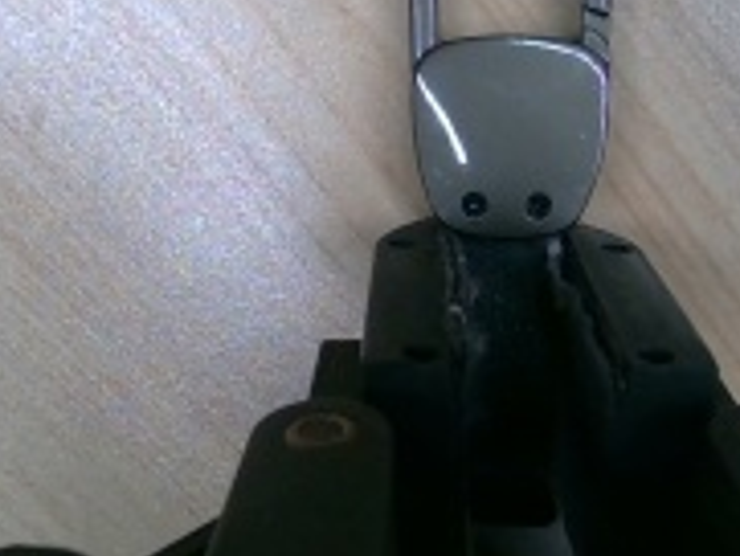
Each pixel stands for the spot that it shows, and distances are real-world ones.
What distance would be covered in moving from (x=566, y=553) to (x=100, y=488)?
0.065m

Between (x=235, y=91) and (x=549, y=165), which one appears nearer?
(x=549, y=165)

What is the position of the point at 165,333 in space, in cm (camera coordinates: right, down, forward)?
(-2.5, 0.7, 11.3)

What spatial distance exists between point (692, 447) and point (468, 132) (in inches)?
1.34

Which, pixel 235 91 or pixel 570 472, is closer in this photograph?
pixel 570 472

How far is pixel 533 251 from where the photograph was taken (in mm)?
84

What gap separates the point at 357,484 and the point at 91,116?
62mm

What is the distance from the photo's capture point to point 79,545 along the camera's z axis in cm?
12.3

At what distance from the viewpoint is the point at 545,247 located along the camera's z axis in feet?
0.275

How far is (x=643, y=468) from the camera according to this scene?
7.1cm

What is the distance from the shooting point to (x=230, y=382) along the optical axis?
115 mm

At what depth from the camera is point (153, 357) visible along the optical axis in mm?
114

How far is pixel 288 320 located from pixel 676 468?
2.14 inches

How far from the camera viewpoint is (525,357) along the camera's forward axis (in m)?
0.084

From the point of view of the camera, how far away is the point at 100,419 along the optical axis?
0.117 meters

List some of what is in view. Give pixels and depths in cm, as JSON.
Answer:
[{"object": "keychain", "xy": [509, 83], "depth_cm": 8.0}]

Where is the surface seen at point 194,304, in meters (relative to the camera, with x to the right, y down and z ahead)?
(-0.021, 0.003, 0.112)
